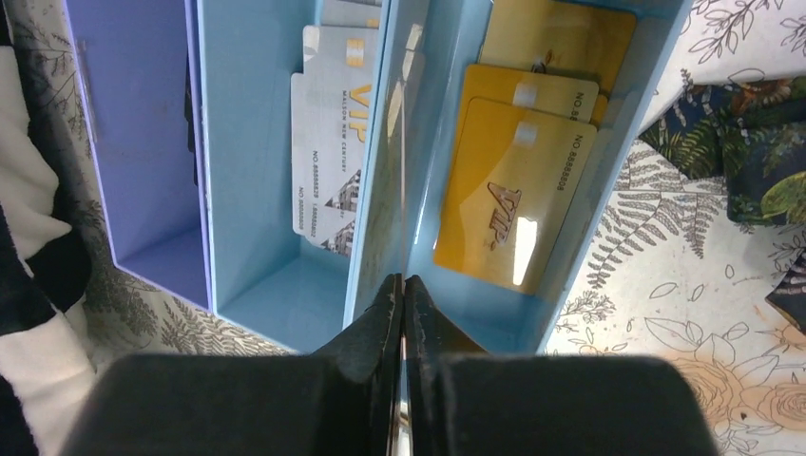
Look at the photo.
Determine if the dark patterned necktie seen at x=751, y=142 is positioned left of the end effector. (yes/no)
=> No
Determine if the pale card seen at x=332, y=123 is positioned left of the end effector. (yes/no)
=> Yes
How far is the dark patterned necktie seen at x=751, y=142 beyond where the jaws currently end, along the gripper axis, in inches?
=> Approximately 1 inch
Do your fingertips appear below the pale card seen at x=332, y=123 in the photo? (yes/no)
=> Yes
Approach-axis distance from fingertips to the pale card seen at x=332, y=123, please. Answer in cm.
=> Approximately 9 centimetres
